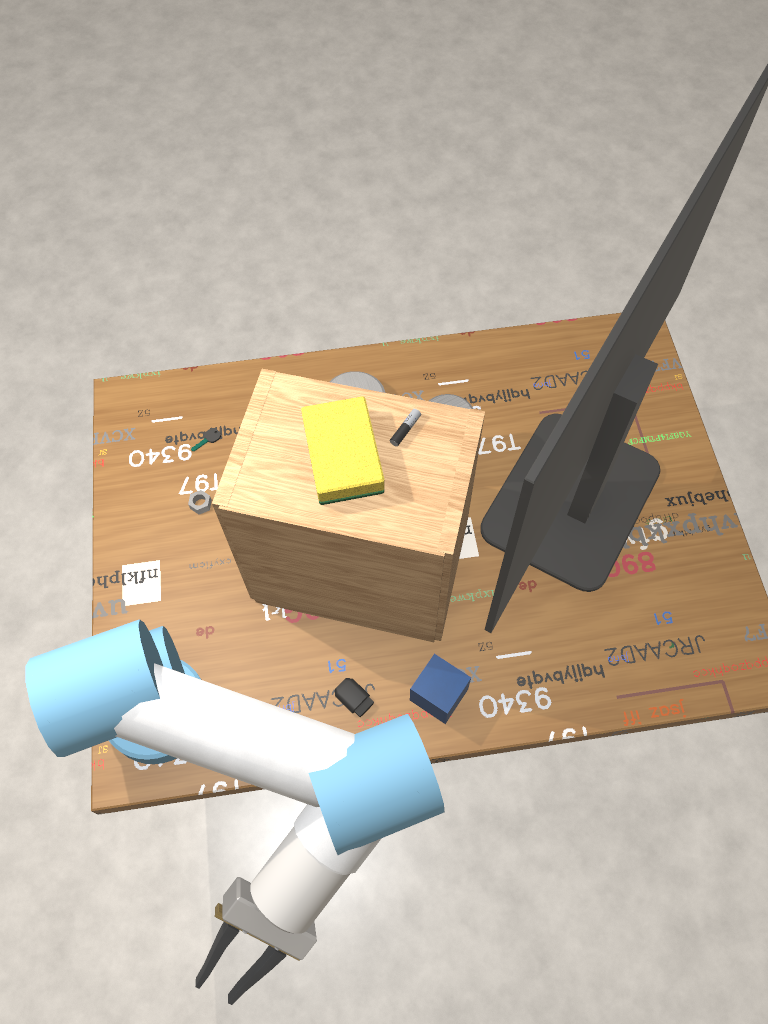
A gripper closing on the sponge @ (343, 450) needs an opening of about 65 mm.
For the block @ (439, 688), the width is 52 mm.
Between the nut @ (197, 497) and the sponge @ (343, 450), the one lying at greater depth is the nut.
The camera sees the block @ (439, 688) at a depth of 974 mm.
